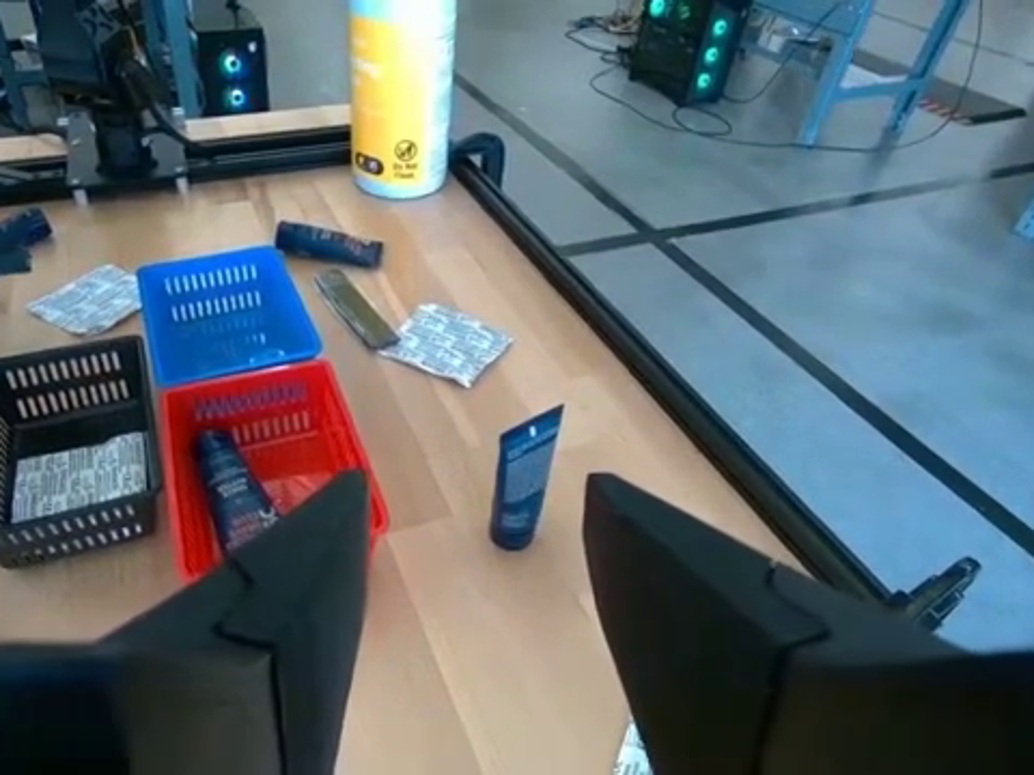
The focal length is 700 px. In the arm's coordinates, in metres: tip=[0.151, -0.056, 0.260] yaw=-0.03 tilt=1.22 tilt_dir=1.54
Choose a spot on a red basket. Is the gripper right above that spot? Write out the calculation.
Red basket: pixel (276, 405)
Spot straight below the gripper: below the picture
Gap right in the picture ≈ -0.105 m
Gap up in the picture ≈ 0.285 m
Picture right, in the arm's axes = (cos(yaw), sin(yaw)) = (cos(-0.03), sin(-0.03)) = (1.000, -0.030)
Picture up, in the arm's axes = (-sin(yaw), cos(yaw)) = (0.030, 1.000)
Move = gap right × picture right + gap up × picture up = -0.105 × (1.000, -0.030) + 0.285 × (0.030, 1.000) = (-0.096, 0.288) m
Target = tip + move = (0.151, -0.056) + (-0.096, 0.288) = (0.055, 0.232) m
Length of the move = √((-0.096)² + 0.288²) = 0.304 m
Lined up (within 0.02 m)? 0.304 ≥ 0.02, so no
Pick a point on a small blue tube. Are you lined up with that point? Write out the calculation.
Small blue tube: pixel (524, 442)
Spot straight below the gripper: below the picture
Gap right in the picture ≈ 0.051 m
Gap up in the picture ≈ 0.199 m
Picture right, in the arm's axes = (cos(yaw), sin(yaw)) = (cos(-0.03), sin(-0.03)) = (1.000, -0.030)
Picture up, in the arm's axes = (-sin(yaw), cos(yaw)) = (0.030, 1.000)
Move = gap right × picture right + gap up × picture up = 0.051 × (1.000, -0.030) + 0.199 × (0.030, 1.000) = (0.057, 0.197) m
Target = tip + move = (0.151, -0.056) + (0.057, 0.197) = (0.208, 0.141) m
Length of the move = √(0.057² + 0.197²) = 0.205 m
Lined up (within 0.02 m)? 0.205 ≥ 0.02, so no
